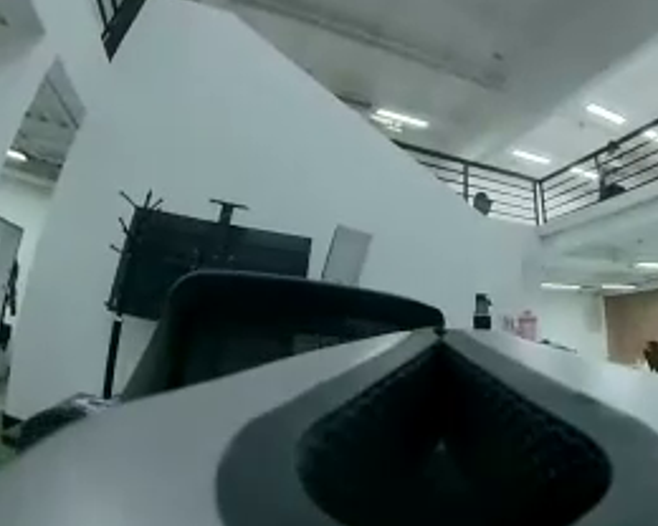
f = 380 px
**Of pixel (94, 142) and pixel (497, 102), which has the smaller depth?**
Pixel (94, 142).

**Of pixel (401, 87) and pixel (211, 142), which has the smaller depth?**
Pixel (211, 142).

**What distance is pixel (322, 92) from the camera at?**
Approx. 3.18 m.

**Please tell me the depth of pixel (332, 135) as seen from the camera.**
Approx. 3.14 m.

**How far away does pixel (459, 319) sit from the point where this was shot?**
Approx. 3.14 m.

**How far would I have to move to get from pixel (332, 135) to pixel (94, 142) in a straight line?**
Approx. 1.85 m.

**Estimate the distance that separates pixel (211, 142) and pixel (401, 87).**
Approx. 5.38 m.

